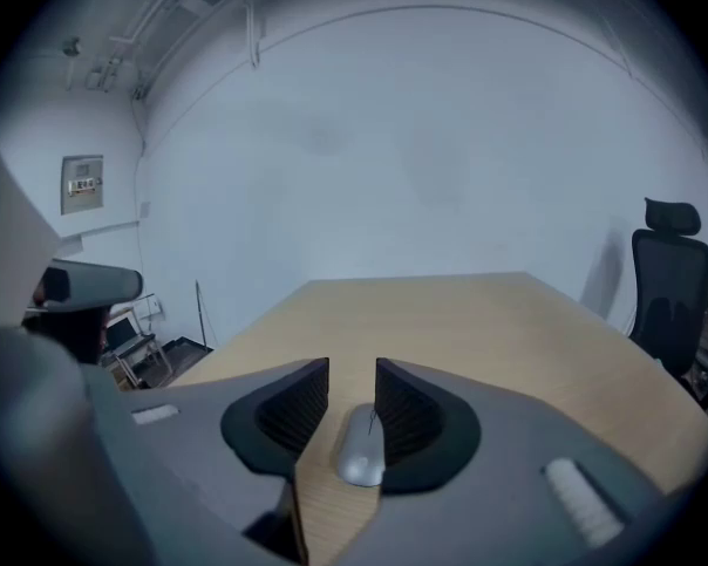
[request] Checking: how far is the light wooden table at (451, 313) from my camera right now?
[reply] Its depth is about 43.0 cm.
[request] The spot at (239, 231) is how far from the camera?
[reply] The spot at (239, 231) sits about 87.3 cm away.
[request] Quick sanity check: the spot at (346, 389) more than 13 cm out from the camera? Reply YES or NO.
[reply] YES
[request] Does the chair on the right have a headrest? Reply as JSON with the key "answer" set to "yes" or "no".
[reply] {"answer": "yes"}
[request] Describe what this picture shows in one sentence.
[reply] A two-jawed gripper reaches over a light wooden table towards a grey computer mouse, in a room with plain white walls and a black office chair on the right.
[request] camera to the spot at (321, 191) distance pls
[reply] The depth is 70.0 cm.
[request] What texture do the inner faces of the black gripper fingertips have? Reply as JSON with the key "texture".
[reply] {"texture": "ridged"}
